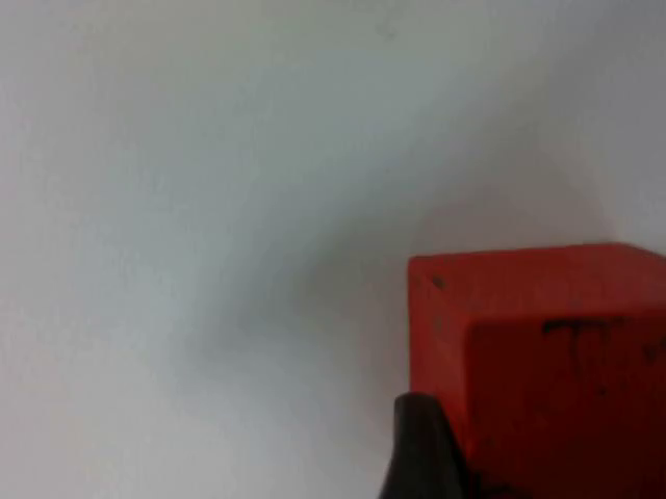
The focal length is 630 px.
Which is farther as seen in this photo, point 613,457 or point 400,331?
point 400,331

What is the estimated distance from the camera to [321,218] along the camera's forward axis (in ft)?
0.459

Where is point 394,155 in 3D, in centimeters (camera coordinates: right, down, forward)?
(1.4, -2.5, 13.9)

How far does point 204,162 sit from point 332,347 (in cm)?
5.0

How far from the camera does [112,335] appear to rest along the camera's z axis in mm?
141

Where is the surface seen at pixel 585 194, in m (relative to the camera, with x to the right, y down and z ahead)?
(0.057, -0.016, 0.143)

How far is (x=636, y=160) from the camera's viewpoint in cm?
14.3

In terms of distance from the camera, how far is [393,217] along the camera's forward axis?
5.55 inches

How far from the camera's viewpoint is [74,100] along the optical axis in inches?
5.25

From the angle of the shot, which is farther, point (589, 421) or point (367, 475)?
point (367, 475)

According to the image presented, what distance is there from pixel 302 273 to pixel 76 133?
56 millimetres

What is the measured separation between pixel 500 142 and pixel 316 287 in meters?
0.052

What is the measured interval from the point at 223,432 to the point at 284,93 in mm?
77

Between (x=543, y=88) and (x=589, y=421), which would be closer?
(x=589, y=421)

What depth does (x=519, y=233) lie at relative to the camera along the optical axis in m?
0.143

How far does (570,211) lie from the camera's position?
143 millimetres

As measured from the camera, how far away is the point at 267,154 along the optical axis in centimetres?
13.7

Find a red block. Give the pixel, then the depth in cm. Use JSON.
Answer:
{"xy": [541, 364], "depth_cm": 9.4}
